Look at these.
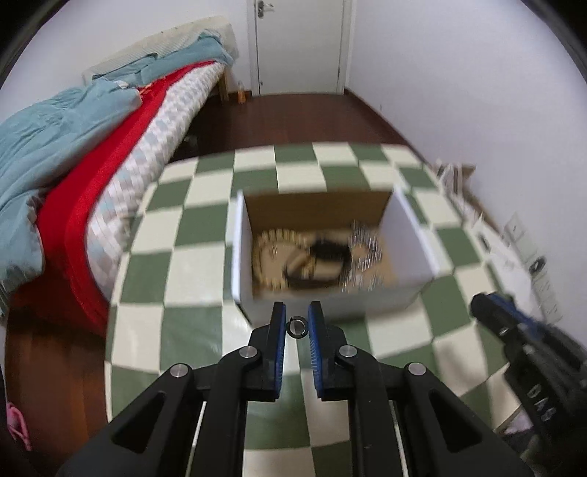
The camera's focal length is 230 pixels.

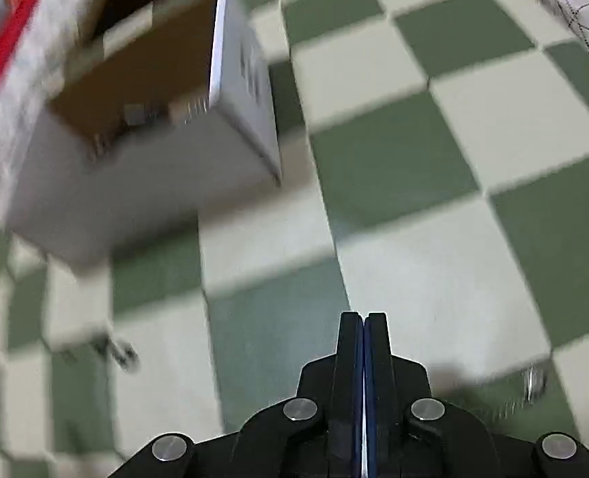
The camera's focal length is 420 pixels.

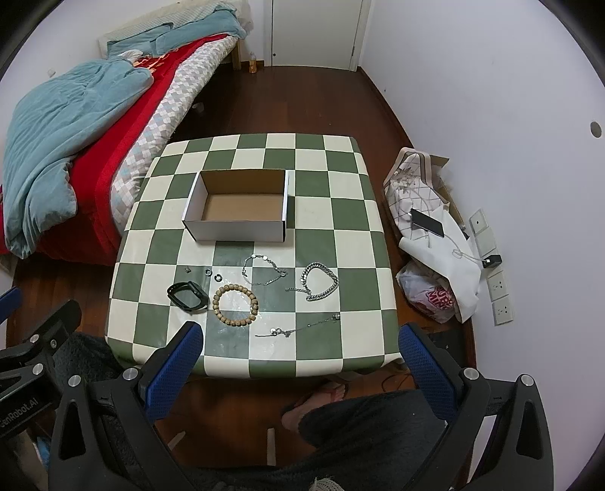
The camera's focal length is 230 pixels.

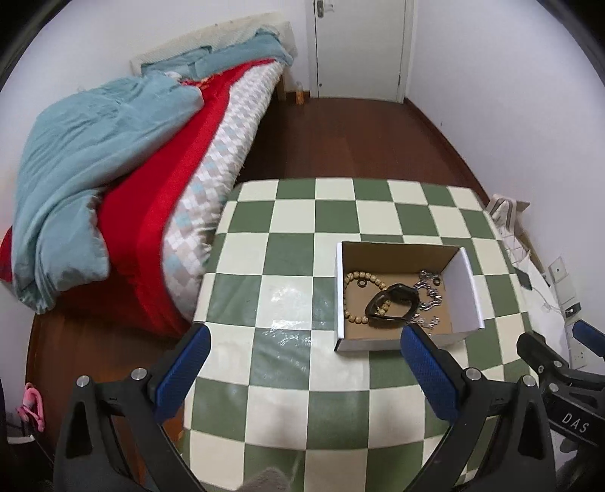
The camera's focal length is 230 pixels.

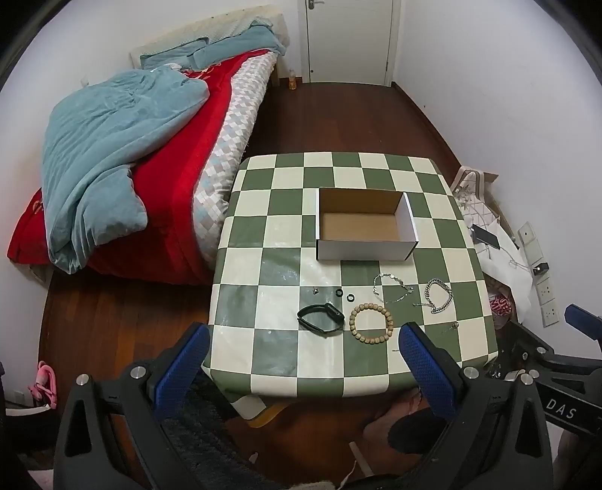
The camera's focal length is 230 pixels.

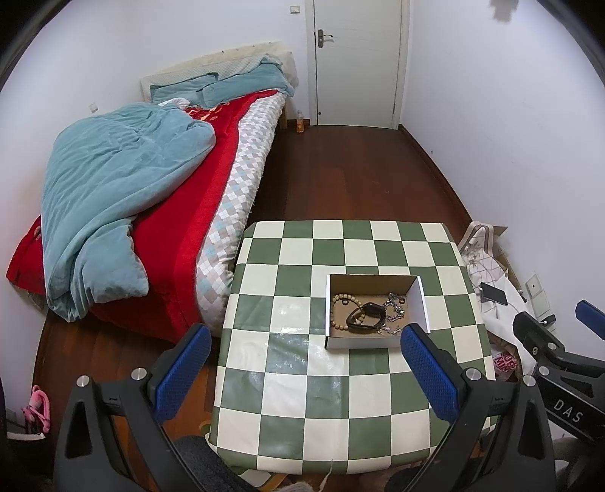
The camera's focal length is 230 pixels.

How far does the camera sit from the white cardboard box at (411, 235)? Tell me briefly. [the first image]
212 mm.
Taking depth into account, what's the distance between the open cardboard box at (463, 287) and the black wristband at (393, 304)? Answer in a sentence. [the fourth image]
It comes to 103 mm.
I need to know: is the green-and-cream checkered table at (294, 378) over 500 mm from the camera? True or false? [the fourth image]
false
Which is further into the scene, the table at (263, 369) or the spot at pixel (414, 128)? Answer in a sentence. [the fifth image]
The spot at pixel (414, 128), it's more distant.
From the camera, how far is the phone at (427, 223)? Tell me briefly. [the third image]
Around 764 mm.
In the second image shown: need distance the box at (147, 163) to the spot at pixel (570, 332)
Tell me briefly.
Close to 209 mm.
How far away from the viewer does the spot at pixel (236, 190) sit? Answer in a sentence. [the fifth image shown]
The camera is 530 mm from the spot at pixel (236, 190).
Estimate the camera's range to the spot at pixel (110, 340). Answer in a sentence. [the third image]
Its depth is about 318 mm.
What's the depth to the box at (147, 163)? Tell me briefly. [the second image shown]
Maybe 202 mm.
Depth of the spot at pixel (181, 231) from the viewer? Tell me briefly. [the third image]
Close to 424 mm.
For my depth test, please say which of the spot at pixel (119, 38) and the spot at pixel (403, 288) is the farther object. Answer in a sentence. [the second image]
It would be the spot at pixel (119, 38).
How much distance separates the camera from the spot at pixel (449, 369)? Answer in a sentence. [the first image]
The spot at pixel (449, 369) sits about 182 mm away.
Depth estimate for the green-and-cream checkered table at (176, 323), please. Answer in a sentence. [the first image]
It's about 213 mm away.
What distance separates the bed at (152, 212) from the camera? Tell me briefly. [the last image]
About 567 mm.
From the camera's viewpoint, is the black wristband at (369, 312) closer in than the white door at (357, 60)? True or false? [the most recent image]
true
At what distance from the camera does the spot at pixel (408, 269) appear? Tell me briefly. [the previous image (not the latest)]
Looks like 412 mm.
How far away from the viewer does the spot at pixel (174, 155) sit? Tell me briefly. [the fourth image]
About 474 mm.
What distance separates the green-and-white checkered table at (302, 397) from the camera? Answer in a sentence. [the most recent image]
The depth is 344 mm.
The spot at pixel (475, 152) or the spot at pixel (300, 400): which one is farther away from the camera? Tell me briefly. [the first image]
the spot at pixel (475, 152)
